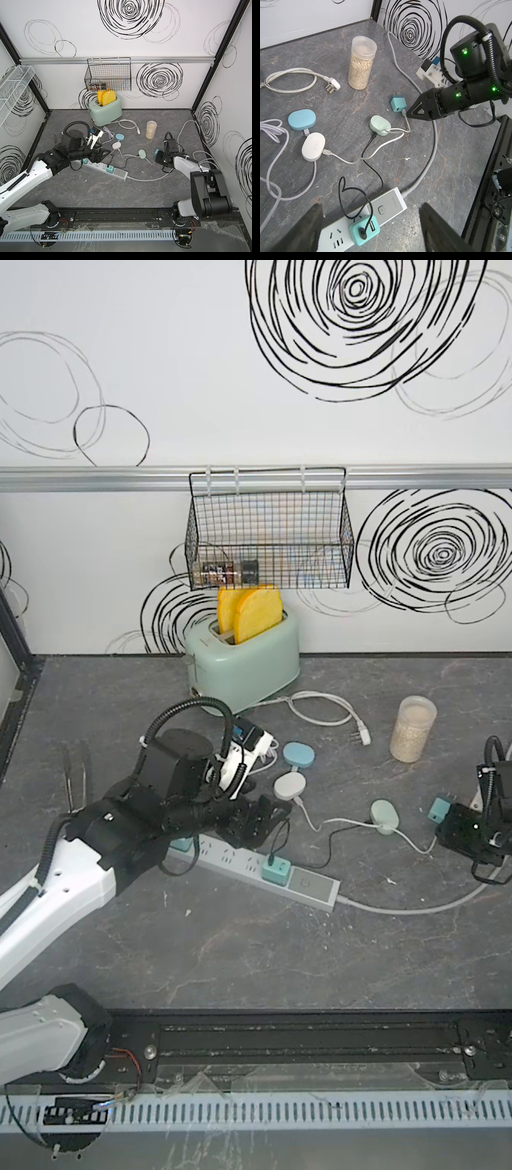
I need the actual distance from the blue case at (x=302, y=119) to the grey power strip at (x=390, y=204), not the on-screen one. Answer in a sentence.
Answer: A straight line from the blue case at (x=302, y=119) to the grey power strip at (x=390, y=204) would be 25.7 centimetres long.
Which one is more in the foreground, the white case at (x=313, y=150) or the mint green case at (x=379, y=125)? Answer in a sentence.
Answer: The white case at (x=313, y=150) and the mint green case at (x=379, y=125) differ in depth, and the closer of them is the white case.
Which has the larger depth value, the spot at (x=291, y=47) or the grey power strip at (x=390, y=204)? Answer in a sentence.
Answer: Between the spot at (x=291, y=47) and the grey power strip at (x=390, y=204), the object deeper in the scene is the spot at (x=291, y=47).
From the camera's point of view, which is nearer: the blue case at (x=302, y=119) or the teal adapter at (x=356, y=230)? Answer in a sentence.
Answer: Of the blue case at (x=302, y=119) and the teal adapter at (x=356, y=230), the lower depth value goes to the teal adapter.
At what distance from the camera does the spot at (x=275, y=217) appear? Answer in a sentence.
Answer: From the lens, the spot at (x=275, y=217) is about 23.1 centimetres away.
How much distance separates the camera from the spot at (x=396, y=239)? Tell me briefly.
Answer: The depth of the spot at (x=396, y=239) is 28.4 centimetres.
